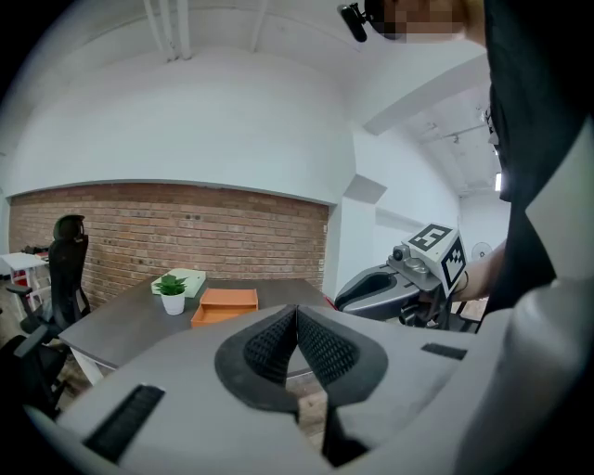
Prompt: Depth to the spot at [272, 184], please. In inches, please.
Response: 37 inches

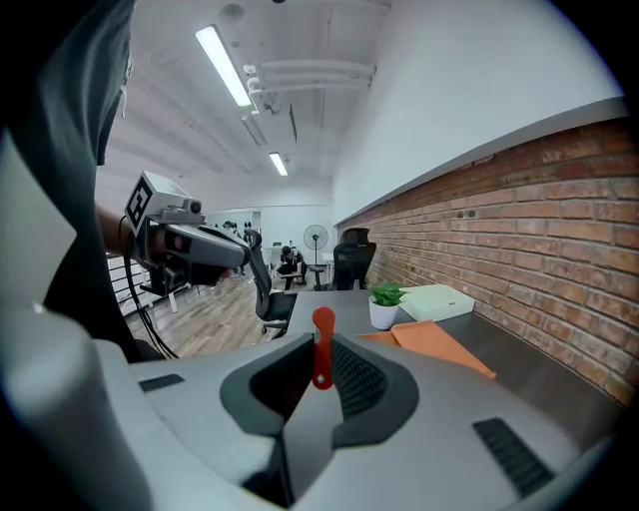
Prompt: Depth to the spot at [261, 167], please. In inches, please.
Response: 164 inches

